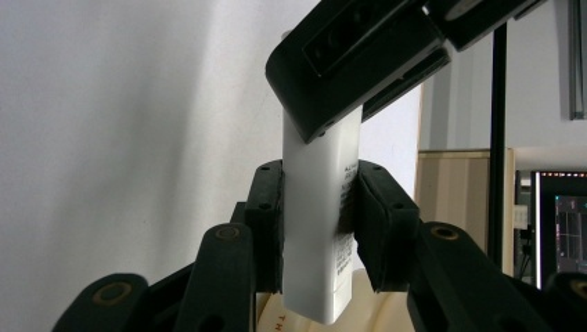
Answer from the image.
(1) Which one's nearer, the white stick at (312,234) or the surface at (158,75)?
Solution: The white stick at (312,234).
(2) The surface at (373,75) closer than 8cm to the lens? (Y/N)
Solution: Y.
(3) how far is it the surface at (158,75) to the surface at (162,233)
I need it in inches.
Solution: Around 2.6in.
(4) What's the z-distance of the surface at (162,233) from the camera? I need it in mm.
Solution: Around 126mm.
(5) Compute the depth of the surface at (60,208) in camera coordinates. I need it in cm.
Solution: Around 9.7cm.
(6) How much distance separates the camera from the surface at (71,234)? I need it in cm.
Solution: Around 9.9cm.
